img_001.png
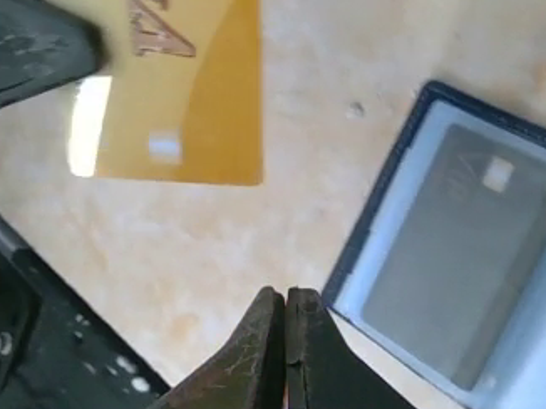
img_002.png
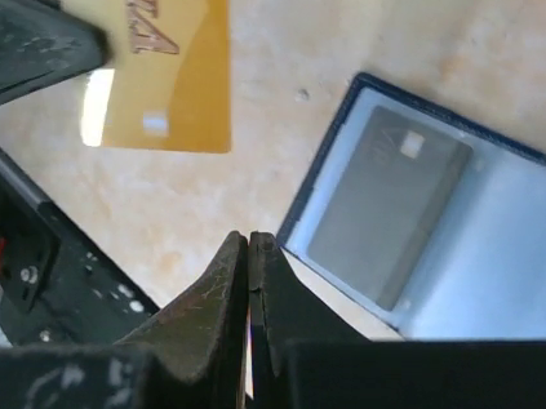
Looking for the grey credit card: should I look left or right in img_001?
right
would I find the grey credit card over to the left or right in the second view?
right
